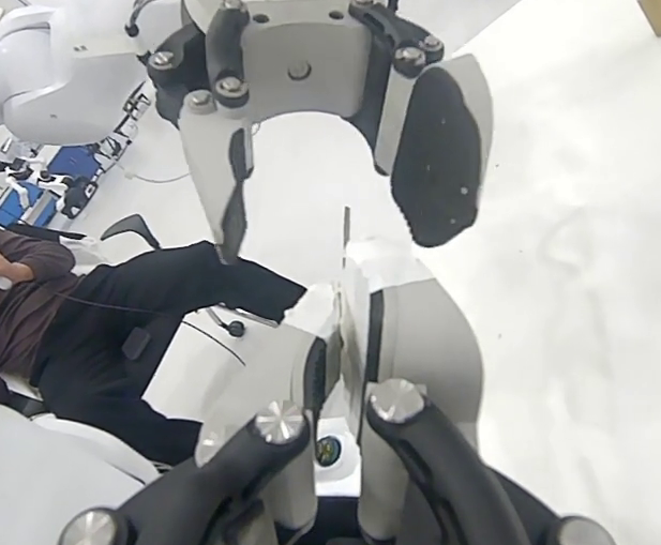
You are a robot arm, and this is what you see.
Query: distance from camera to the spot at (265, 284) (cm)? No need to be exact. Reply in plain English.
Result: The spot at (265, 284) sits 132 centimetres from the camera.
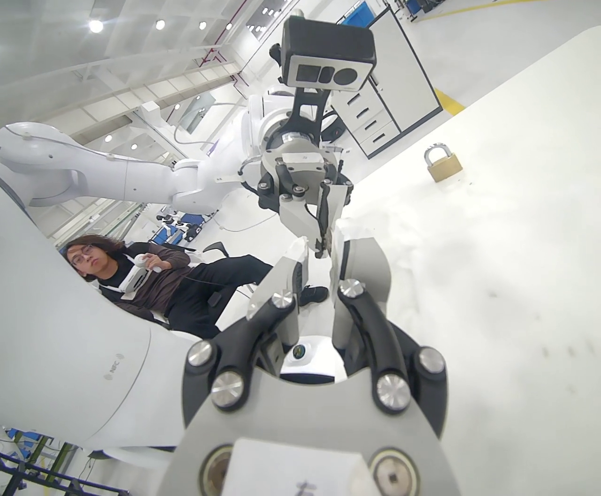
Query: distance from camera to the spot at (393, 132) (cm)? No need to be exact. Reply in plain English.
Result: The spot at (393, 132) sits 215 centimetres from the camera.
